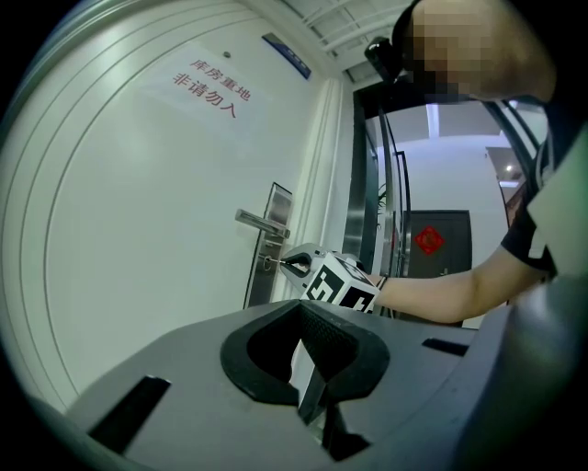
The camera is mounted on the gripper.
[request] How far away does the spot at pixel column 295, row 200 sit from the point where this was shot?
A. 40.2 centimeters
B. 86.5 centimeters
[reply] A. 40.2 centimeters
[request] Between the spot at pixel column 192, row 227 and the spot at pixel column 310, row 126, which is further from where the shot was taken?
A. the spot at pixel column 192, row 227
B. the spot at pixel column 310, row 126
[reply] B. the spot at pixel column 310, row 126
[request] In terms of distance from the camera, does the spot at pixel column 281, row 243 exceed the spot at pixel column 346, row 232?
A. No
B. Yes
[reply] A. No
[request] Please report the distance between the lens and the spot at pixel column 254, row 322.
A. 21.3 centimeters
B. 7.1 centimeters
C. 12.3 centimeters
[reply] B. 7.1 centimeters
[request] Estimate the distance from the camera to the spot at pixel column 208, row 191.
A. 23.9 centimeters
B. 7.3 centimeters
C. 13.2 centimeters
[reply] A. 23.9 centimeters
